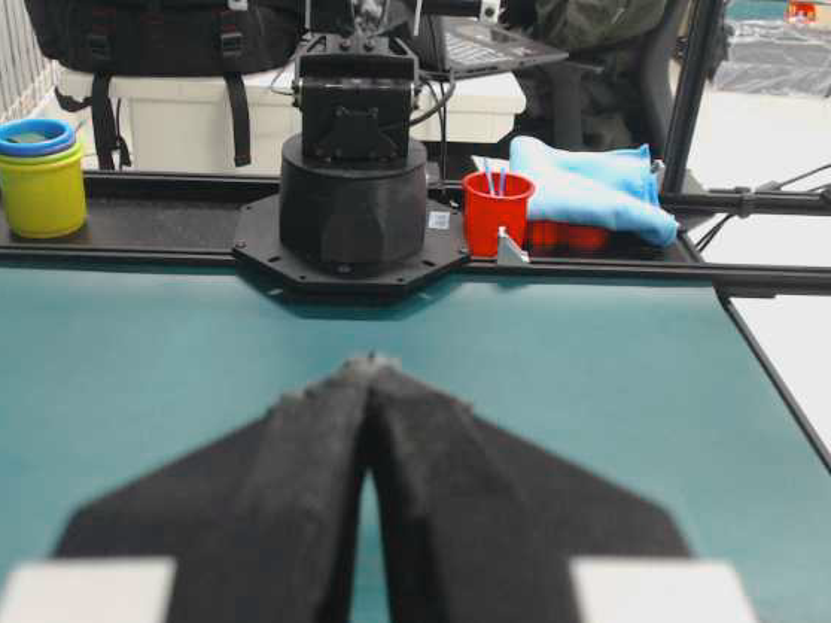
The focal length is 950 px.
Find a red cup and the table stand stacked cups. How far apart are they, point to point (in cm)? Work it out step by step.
Red cup: pixel (499, 209), depth ≈ 81.6 cm
Table stand stacked cups: pixel (36, 178), depth ≈ 83.5 cm
Offset in the image plane ≈ 40.6 cm
Depth offset = 83.5 - 81.6 = 1.9 cm
Straight-line distance = sqrt(offset in the image plane^2 + depth offset^2) = sqrt(40.6^2 + 1.9^2) = 40.6 cm
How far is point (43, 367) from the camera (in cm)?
68.9
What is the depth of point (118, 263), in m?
0.835
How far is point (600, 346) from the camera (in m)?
0.728
